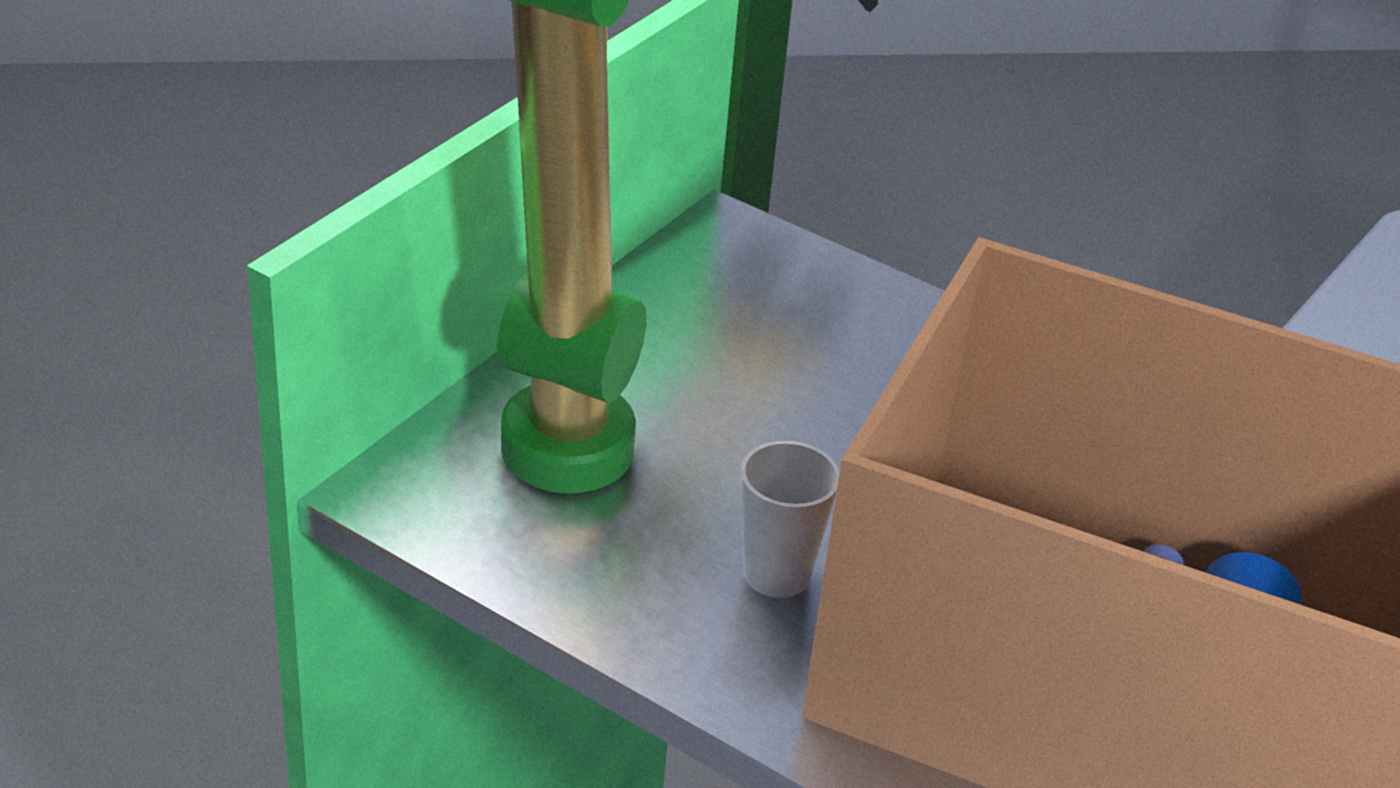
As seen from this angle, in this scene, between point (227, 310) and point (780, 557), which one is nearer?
point (780, 557)

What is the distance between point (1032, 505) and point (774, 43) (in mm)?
1451

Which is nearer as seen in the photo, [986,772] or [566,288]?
[986,772]

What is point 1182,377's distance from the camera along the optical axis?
1351mm

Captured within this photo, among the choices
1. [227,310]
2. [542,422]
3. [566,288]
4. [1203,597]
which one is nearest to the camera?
[1203,597]

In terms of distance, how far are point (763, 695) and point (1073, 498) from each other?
0.926ft

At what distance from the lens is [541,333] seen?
4.586 ft

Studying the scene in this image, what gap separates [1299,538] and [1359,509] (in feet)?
0.163

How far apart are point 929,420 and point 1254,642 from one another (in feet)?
1.007

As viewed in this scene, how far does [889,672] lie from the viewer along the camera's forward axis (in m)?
1.257

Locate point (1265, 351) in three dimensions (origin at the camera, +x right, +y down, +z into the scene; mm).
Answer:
(365, -27, 1314)

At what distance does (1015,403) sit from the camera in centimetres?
142.0

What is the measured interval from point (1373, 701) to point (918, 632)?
0.264 meters

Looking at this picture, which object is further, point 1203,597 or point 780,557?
point 780,557

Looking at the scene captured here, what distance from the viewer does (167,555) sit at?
8.854ft

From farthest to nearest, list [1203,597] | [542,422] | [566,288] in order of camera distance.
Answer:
[542,422], [566,288], [1203,597]

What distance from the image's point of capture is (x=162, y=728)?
2468 millimetres

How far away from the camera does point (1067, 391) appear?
1396 mm

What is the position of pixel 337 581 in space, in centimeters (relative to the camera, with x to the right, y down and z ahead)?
(-27.2, 14.1, 152.7)

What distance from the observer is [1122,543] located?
1.451 metres

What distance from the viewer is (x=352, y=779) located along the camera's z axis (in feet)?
5.497

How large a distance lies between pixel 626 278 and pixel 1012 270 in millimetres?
415

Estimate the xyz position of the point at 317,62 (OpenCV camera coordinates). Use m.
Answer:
(-0.698, -0.605, 3.716)
